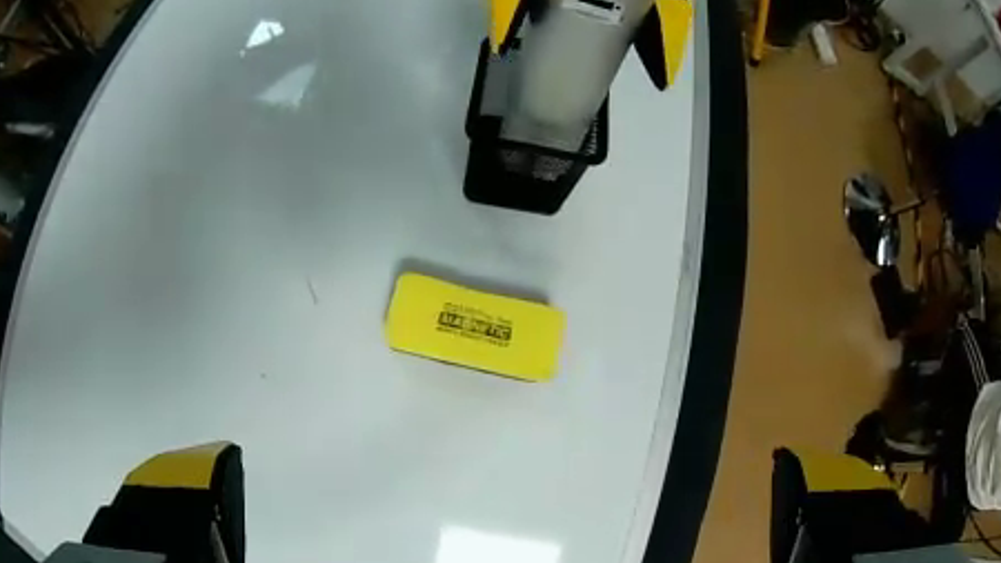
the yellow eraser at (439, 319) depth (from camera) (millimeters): 285
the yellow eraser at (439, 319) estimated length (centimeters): 11
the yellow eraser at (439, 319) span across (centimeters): 5
